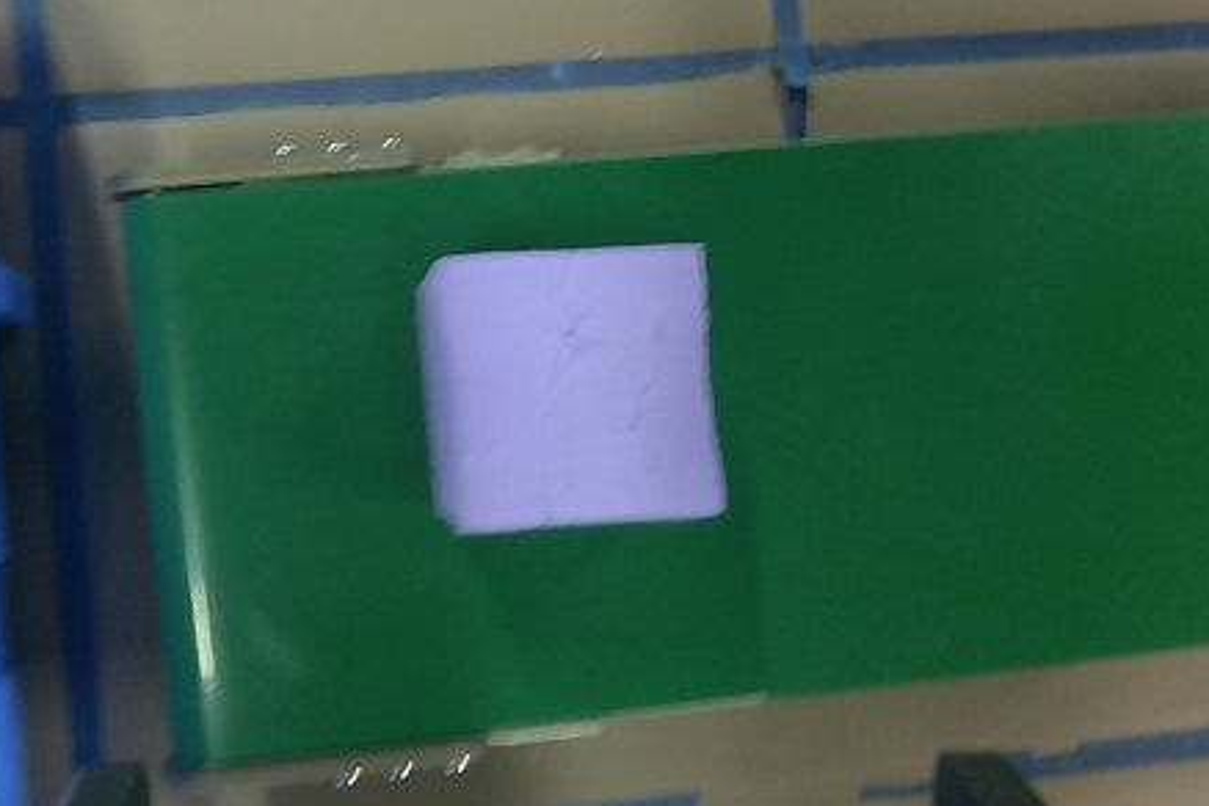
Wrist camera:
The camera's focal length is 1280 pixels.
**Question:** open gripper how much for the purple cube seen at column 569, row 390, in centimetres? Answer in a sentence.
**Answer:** The purple cube seen at column 569, row 390 has a width of 7.2 cm.

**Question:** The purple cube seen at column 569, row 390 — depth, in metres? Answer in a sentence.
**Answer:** The range from the camera to the purple cube seen at column 569, row 390 is 0.319 m.

